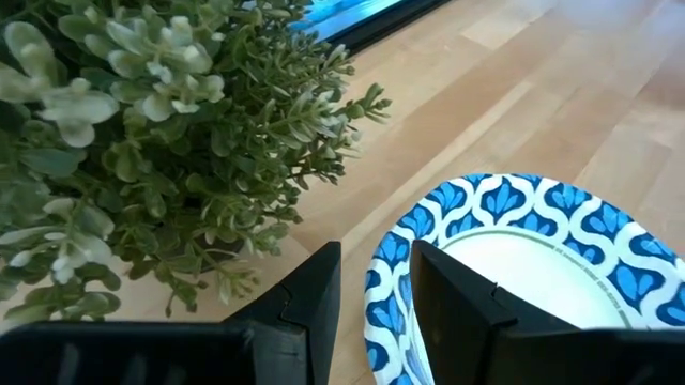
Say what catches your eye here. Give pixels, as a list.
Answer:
- small green potted plant [161, 139]

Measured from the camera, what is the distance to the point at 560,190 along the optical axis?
0.709 feet

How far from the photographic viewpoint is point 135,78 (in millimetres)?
74

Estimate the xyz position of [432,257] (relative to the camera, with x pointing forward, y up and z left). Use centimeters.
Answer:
(9.1, -1.6, -2.3)

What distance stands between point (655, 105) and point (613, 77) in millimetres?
48

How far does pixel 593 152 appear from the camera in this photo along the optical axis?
0.963 feet

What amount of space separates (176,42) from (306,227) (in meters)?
0.177

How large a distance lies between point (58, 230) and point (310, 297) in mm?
62

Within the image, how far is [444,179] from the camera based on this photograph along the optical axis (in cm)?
27.1

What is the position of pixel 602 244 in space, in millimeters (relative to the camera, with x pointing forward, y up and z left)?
(209, -30, -156)

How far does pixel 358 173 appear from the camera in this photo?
271 millimetres

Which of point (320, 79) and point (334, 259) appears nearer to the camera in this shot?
point (334, 259)

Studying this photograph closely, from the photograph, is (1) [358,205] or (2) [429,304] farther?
(1) [358,205]

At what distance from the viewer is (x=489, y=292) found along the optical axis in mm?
71

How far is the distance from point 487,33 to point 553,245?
0.919 feet

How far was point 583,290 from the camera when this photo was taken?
0.699 ft

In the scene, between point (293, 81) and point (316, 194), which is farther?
point (316, 194)

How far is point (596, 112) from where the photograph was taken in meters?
0.323
